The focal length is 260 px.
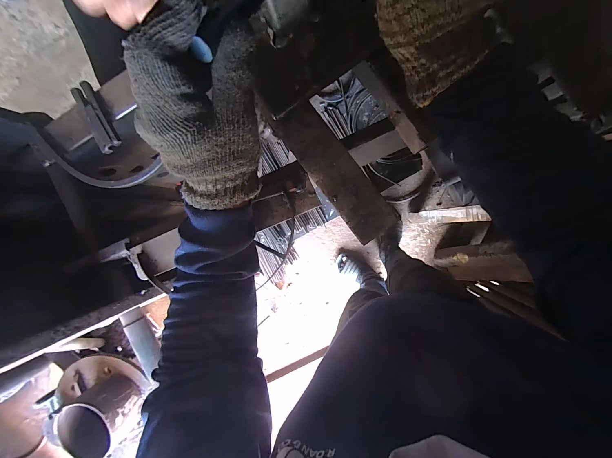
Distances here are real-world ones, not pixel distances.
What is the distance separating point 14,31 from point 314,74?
2235 millimetres

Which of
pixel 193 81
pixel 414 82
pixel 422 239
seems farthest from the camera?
pixel 422 239

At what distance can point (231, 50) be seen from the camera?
17.7 cm

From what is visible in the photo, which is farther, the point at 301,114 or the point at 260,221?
the point at 260,221

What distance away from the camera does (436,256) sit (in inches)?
48.16

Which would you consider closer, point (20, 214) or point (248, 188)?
point (248, 188)

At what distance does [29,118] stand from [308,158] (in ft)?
1.37

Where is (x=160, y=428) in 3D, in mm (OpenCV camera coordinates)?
(-126, 172, 224)

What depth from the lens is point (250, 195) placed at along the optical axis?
0.23 m

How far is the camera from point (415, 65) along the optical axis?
19.9 centimetres

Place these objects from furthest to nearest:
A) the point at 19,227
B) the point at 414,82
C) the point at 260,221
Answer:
the point at 19,227 > the point at 260,221 > the point at 414,82

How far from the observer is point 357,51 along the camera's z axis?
0.27m

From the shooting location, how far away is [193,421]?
22.4cm

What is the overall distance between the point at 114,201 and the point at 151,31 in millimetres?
622

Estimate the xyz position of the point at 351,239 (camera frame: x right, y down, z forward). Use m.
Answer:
(0.221, 0.051, 1.277)

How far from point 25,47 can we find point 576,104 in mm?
2345

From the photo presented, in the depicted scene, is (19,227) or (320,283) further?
(320,283)

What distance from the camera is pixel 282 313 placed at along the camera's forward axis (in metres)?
1.34

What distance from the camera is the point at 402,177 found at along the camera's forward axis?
0.88 m

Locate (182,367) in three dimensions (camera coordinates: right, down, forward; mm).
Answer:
(-118, 133, 250)

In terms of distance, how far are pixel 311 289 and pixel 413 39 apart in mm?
1228

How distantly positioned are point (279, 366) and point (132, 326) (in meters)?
1.12

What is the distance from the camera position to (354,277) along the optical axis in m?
1.23
